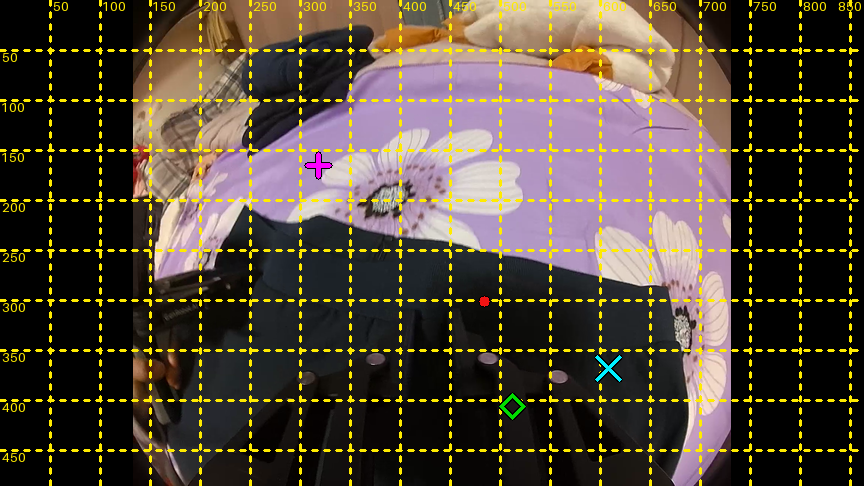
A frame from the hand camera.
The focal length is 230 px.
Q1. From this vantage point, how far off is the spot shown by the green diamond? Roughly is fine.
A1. 54 millimetres.

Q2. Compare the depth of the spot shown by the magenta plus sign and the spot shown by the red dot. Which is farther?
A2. The spot shown by the magenta plus sign.

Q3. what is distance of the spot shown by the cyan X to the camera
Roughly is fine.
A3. 106 millimetres.

